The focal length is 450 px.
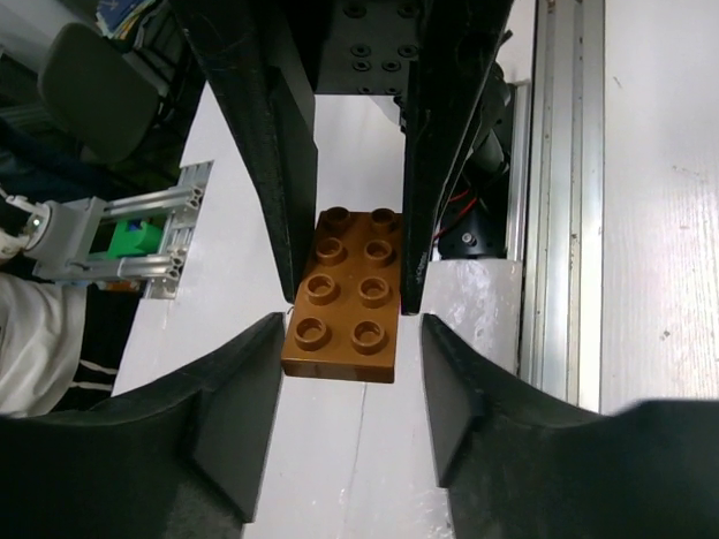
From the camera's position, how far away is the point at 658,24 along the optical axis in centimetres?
42.7

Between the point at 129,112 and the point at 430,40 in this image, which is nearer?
the point at 430,40

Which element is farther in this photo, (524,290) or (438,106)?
(524,290)

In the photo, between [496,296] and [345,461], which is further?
[345,461]

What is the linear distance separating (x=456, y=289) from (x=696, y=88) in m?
0.28

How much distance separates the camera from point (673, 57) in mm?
409

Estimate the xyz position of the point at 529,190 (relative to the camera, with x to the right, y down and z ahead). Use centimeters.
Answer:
(17.1, -7.9, 44.9)

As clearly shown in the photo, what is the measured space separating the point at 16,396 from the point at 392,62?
0.99 metres

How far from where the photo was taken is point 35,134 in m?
2.25

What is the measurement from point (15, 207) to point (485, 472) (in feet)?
3.15

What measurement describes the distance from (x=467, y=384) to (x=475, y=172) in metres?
0.38

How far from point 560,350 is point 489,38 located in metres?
0.35

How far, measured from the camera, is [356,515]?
1.403 feet

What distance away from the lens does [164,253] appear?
0.71m

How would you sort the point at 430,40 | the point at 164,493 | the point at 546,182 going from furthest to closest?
the point at 546,182 → the point at 430,40 → the point at 164,493

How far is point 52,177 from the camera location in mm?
2095

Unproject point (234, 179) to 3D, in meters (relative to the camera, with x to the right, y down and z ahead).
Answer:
(-0.193, -0.140, 0.702)

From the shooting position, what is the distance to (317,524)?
447 millimetres

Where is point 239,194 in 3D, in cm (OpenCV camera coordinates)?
(-18.1, -11.4, 68.5)

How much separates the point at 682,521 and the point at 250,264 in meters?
0.62

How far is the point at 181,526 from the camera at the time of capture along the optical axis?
0.243 ft

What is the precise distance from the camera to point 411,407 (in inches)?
17.07

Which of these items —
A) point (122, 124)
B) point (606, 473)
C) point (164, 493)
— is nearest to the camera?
point (606, 473)
